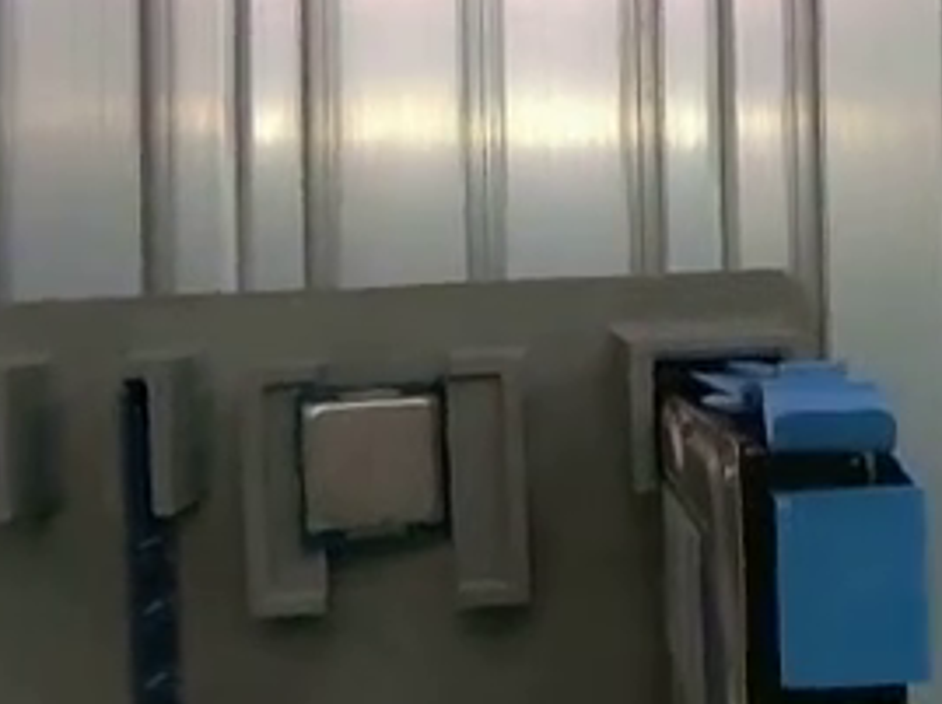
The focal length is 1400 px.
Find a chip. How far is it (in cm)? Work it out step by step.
Pixel: (372, 464)
Edge pixels: (367, 394), (377, 538)
Span in the image = √((377 - 367)² + (538 - 394)²) = 144 px
Actual span ≈ 3.3 cm
Depth = focal length × actual span / span in the image = 1400 × 3.3 / 144 = 32.1 cm
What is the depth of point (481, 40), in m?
0.348
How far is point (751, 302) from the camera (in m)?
0.335
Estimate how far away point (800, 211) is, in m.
0.348
